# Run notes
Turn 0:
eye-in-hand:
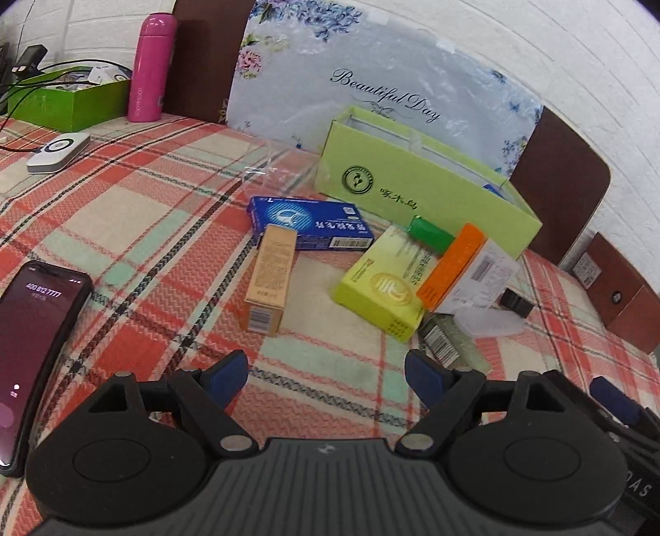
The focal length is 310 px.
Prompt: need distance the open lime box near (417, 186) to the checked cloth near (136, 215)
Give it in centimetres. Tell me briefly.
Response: Approximately 28.4 cm.

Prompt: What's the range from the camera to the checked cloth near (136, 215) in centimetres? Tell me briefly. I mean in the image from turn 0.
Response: Looks like 22.7 cm.

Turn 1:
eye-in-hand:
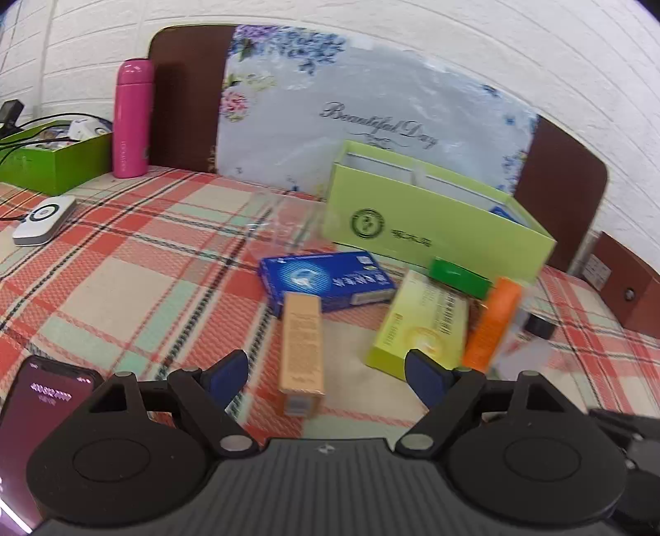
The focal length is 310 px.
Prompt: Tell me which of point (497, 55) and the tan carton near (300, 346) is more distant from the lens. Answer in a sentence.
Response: That's point (497, 55).

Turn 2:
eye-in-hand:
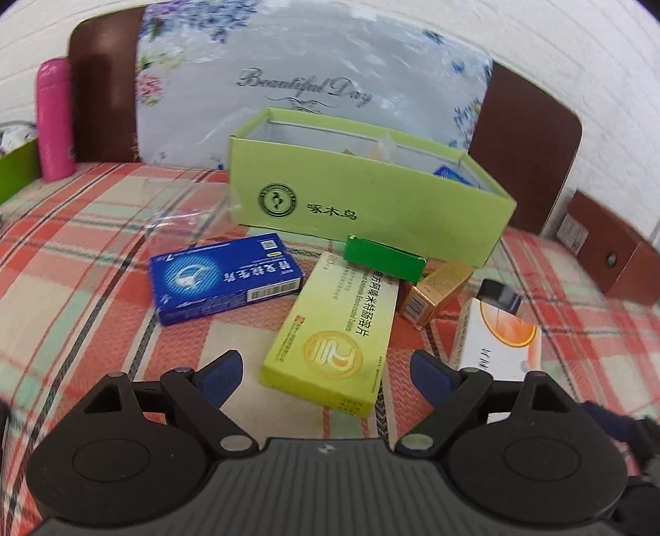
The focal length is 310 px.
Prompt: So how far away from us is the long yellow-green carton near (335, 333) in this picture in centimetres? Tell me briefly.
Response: Roughly 18.6 cm from the viewpoint.

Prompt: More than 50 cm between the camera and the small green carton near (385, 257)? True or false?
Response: false

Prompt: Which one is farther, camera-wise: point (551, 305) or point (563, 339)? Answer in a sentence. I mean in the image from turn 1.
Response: The more distant is point (551, 305).

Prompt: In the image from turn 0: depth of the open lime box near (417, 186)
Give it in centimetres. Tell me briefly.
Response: Roughly 31.6 cm.

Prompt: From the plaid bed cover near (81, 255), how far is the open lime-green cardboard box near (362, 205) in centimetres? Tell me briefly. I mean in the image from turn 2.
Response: ~26.4 cm

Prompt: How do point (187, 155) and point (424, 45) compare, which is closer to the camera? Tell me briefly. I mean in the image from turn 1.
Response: Point (424, 45).

